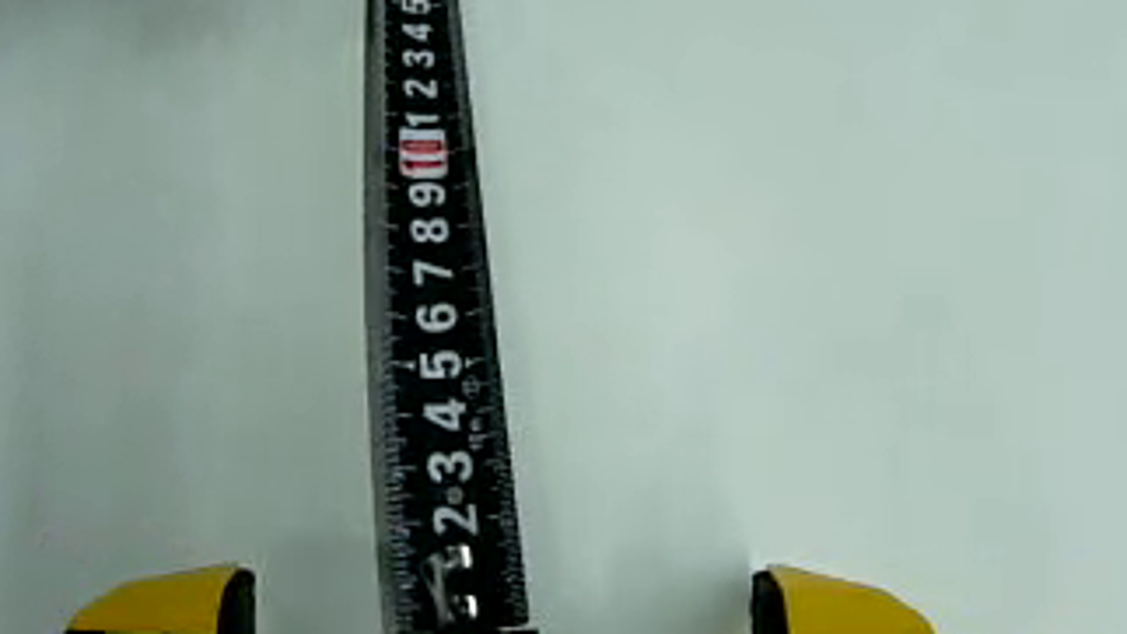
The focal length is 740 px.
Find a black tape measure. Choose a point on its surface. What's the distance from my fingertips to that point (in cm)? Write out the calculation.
Where the fingertips would meet: pixel (523, 548), depth ≈ 12.5 cm
Black tape measure: pixel (453, 579), depth ≈ 11.8 cm
Forward = object depth - fingertip depth = 11.8 - 12.5 = -0.7 cm
Right of the fingertips ≈ -1.2 cm
Down from the fingertips ≈ 0.3 cm
Straight-line distance = sqrt(forward^2 + right^2 + down^2) = sqrt((-0.7)^2 + (-1.2)^2 + 0.3^2) = 1.4 cm
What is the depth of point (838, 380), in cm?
15.0
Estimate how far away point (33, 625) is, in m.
0.121
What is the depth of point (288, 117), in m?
0.187
